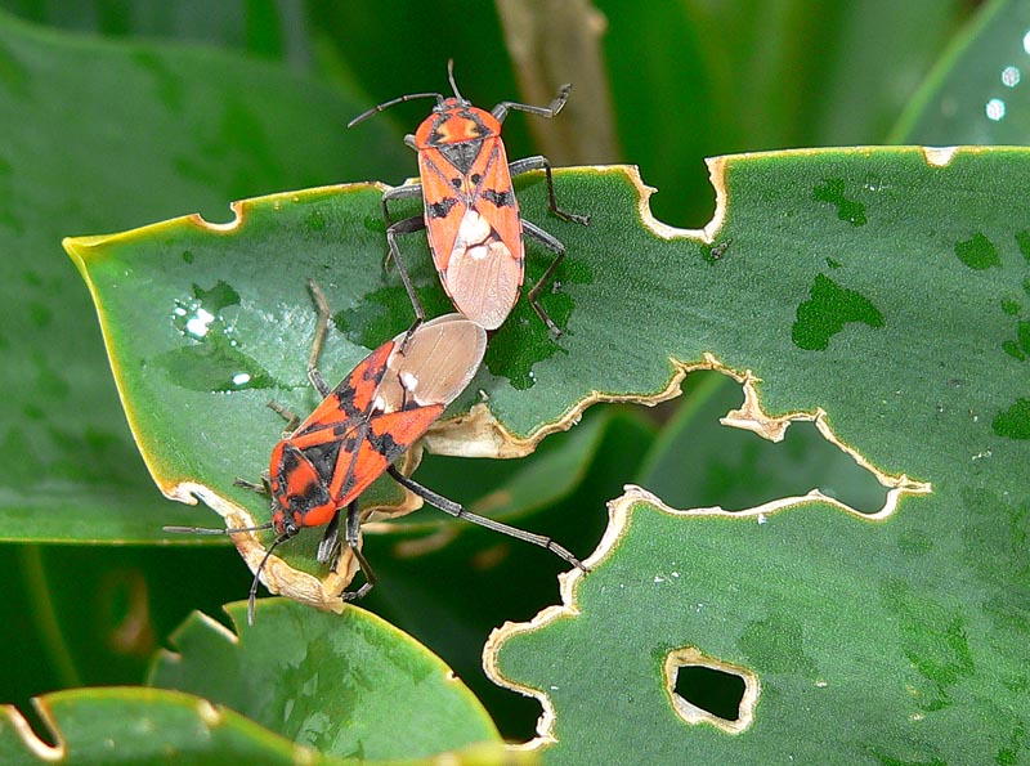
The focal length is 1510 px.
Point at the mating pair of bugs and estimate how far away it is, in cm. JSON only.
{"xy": [426, 348], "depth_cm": 7.1}
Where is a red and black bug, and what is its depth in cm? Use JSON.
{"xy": [370, 435], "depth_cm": 7.2}
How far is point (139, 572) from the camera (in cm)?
8.5
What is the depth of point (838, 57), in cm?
10.2
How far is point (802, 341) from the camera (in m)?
0.07
